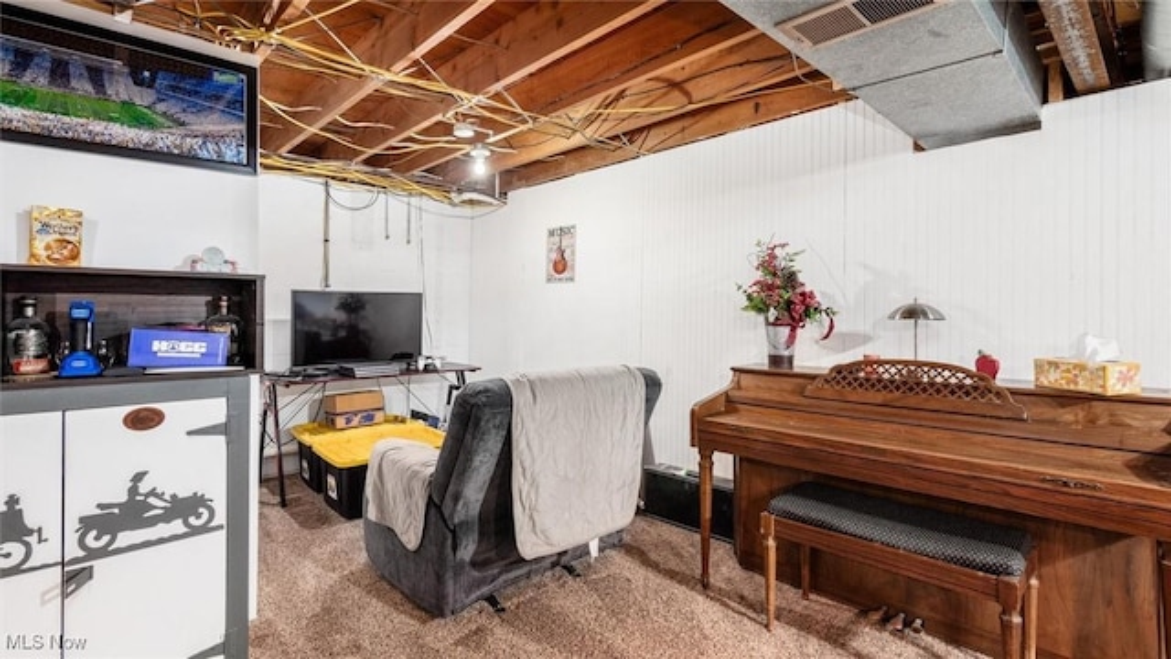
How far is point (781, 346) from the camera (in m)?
2.750
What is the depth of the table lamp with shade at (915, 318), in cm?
235.5
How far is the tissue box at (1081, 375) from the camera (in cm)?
193.3
